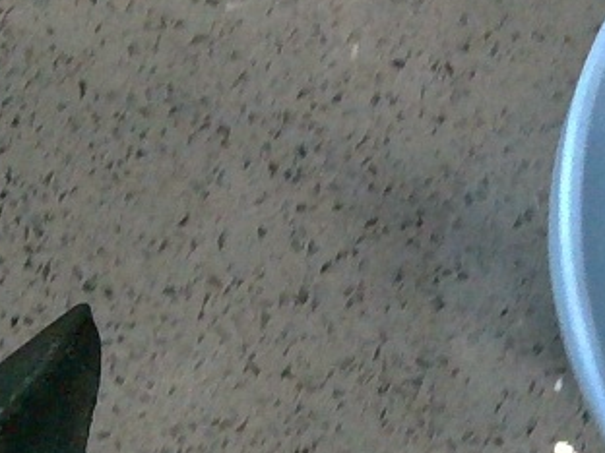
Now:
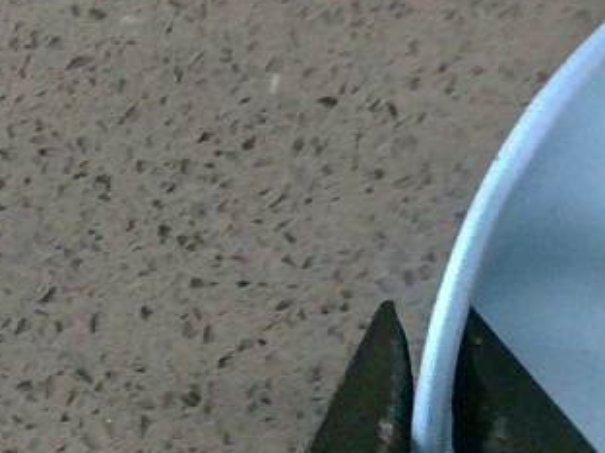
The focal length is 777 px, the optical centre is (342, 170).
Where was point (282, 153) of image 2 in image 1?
[363, 105]
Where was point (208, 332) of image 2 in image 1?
[311, 245]
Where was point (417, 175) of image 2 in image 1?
[471, 118]
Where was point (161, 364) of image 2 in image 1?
[276, 271]
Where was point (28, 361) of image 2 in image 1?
[171, 271]
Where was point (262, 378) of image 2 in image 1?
[356, 280]
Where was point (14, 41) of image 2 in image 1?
[148, 24]
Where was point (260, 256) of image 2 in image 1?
[350, 185]
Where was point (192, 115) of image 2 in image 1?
[291, 77]
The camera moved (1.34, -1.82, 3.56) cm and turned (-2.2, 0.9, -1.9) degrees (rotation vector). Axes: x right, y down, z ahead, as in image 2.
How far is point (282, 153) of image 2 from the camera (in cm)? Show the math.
Same point in image 1: (363, 105)
Lens distortion: small
Corrected for the turn = (363, 105) rotated by (2.2, -0.9, 1.9) degrees = (353, 75)
Parallax in y = 75 - 153 = -78 px
Pixels from centre = 75 - 170 = -95 px
Depth = (focal length · move down - pixels from centre · move ahead) / parallax = (777 · (-1.82) - (-95) · 3.56) / (-78) = (-1414.14 - (-338.2)) / (-78) = -1075.94 / (-78) = 13.8 cm
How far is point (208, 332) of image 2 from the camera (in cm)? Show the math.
Same point in image 1: (311, 245)
Lens distortion: small
Corrected for the turn = (311, 245) rotated by (2.2, -0.9, 1.9) degrees = (297, 214)
Parallax in y = 214 - 332 = -118 px
Pixels from centre = 214 - 170 = 44 px
Depth = (focal length · move down - pixels from centre · move ahead) / parallax = (777 · (-1.82) - 44 · 3.56) / (-118) = (-1414.14 - 156.64) / (-118) = -1570.78 / (-118) = 13.3 cm
